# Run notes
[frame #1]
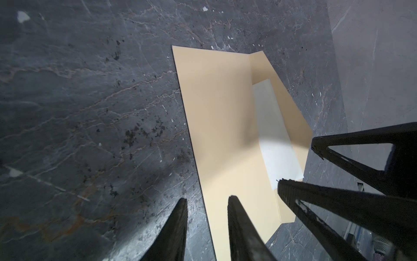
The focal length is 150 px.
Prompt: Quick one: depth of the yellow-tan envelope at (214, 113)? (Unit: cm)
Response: 15.1 cm.

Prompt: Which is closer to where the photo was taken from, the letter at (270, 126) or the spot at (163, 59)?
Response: The spot at (163, 59).

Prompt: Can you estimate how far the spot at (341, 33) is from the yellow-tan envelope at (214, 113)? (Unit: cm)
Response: 57.9 cm.

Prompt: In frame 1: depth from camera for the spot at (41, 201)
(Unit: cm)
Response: 7.8 cm.

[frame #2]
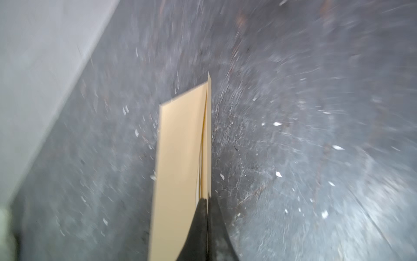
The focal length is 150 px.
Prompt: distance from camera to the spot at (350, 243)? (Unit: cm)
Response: 12.4 cm.

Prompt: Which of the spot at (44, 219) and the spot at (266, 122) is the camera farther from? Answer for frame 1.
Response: The spot at (266, 122).

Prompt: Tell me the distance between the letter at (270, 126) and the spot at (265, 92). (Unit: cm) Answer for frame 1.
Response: 4.1 cm.

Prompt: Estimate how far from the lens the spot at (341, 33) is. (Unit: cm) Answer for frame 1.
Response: 46.0 cm.

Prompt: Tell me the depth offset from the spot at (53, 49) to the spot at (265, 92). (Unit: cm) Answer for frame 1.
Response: 10.2 cm.

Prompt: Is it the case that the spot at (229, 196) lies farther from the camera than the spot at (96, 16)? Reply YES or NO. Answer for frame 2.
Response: NO.

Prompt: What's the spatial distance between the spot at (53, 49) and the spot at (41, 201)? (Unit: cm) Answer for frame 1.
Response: 8.0 cm.

